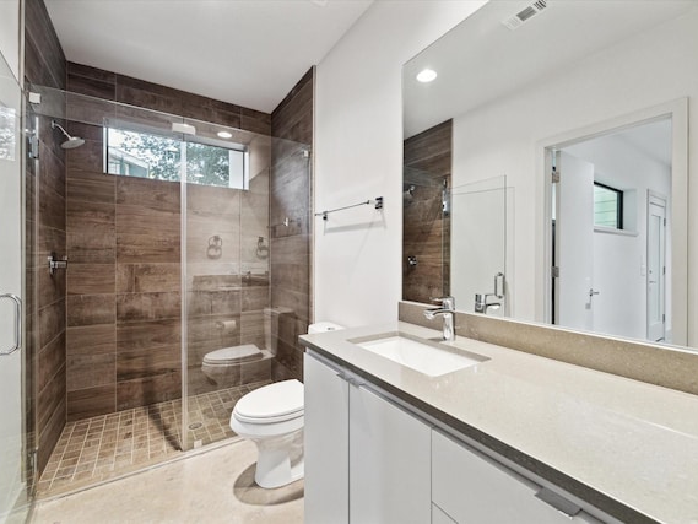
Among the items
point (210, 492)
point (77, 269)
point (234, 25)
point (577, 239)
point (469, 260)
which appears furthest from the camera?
point (77, 269)

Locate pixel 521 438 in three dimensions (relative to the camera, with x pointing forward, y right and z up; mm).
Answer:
(581, 310, -319)

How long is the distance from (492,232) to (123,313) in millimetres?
2750

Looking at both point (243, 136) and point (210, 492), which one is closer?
point (210, 492)

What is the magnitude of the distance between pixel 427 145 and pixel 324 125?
1.08 meters

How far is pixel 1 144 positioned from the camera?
1.26m

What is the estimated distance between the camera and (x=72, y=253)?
7.64 ft

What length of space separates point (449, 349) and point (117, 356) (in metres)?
2.63

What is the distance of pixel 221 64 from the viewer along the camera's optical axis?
238 centimetres

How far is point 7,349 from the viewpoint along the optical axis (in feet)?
4.18

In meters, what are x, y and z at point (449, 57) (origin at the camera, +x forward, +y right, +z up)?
(1.43, 0.45, 0.92)

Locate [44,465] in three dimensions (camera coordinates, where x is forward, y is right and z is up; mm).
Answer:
(1832, -1819, -1215)

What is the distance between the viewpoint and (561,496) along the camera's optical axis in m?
0.51

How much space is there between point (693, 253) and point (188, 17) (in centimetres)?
262

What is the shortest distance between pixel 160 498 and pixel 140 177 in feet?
7.30

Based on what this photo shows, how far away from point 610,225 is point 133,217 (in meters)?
3.01

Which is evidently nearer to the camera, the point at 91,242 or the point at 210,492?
the point at 210,492

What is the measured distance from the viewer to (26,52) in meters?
1.57

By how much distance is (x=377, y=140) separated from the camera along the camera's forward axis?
182cm

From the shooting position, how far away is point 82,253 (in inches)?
93.1

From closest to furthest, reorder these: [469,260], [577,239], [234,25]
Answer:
1. [577,239]
2. [469,260]
3. [234,25]

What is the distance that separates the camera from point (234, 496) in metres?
1.65
